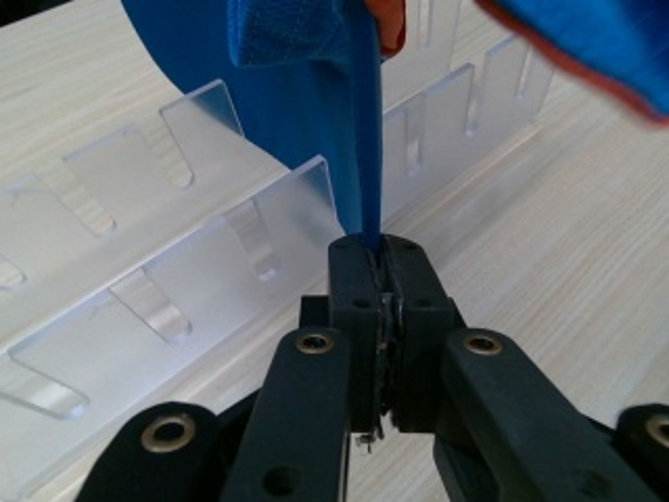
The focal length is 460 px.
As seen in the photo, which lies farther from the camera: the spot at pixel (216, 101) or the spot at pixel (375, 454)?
spot at pixel (216, 101)
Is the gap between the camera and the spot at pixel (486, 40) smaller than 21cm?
nope
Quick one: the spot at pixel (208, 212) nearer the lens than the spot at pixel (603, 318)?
nope
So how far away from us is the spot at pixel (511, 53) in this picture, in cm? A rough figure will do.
20
